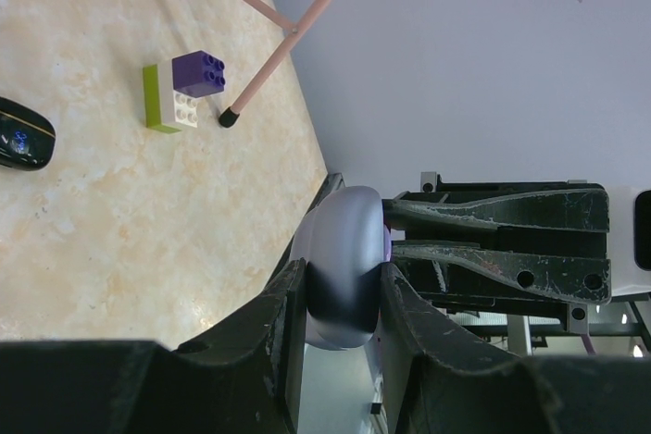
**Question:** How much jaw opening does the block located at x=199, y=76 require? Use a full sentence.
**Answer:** Measured across, the block located at x=199, y=76 comes to 4.9 centimeters.

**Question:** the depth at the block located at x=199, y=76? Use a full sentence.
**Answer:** Looking through the camera, the block located at x=199, y=76 is about 38.9 centimeters away.

